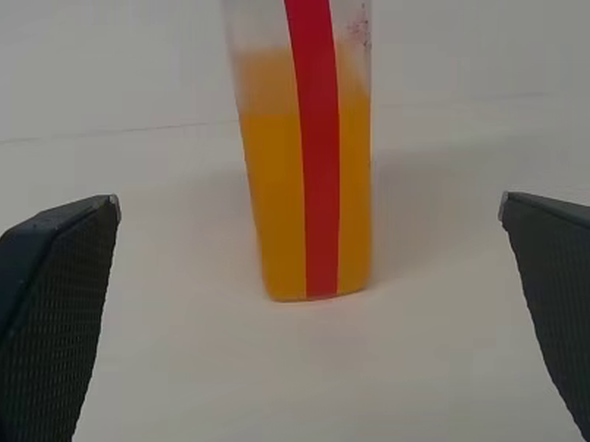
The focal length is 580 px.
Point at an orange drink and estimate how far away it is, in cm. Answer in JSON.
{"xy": [265, 177], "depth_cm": 18.2}
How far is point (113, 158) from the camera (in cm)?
31.6
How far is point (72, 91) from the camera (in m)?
0.39
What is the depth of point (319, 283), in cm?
21.1
